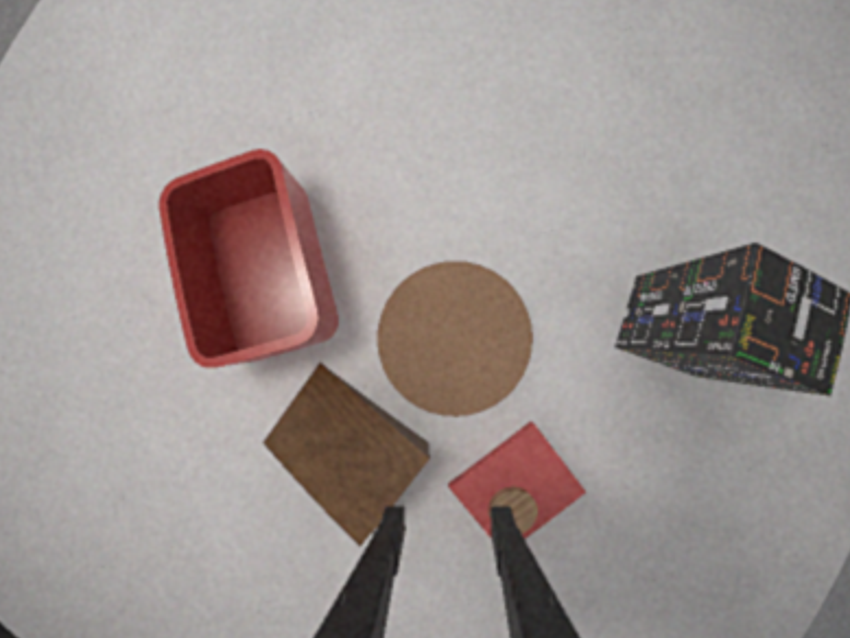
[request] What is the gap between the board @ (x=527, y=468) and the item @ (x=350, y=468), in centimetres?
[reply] 2.4 centimetres.
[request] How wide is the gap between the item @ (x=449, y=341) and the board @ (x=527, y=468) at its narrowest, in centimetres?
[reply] 2.1 centimetres.
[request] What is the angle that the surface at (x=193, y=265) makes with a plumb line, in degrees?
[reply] 0°.
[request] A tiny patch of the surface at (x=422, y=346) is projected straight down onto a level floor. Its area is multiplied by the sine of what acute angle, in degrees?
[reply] 90°.
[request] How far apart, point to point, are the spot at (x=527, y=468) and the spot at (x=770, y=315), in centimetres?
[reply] 16.3 centimetres.
